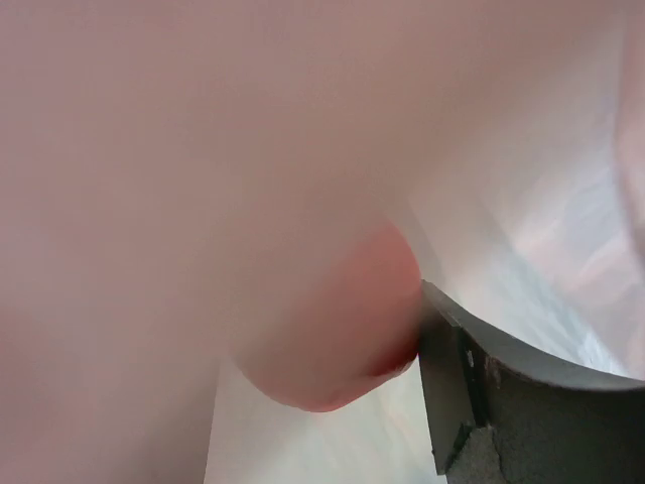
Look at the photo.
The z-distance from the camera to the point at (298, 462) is 27.1 centimeters.
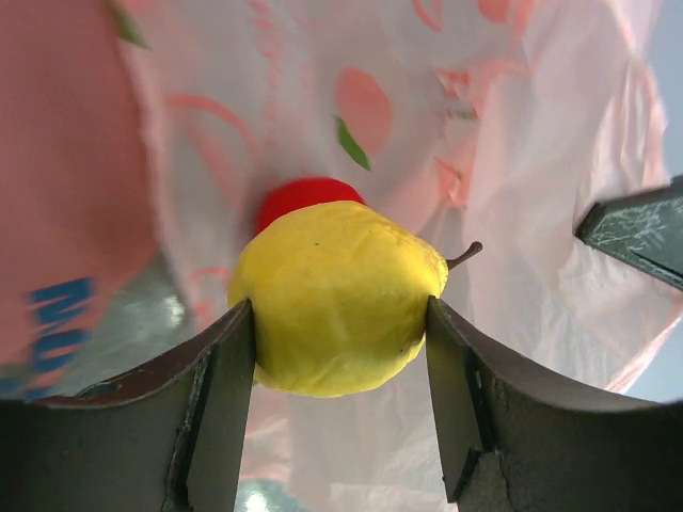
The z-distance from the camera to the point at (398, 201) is 38.3 centimeters.
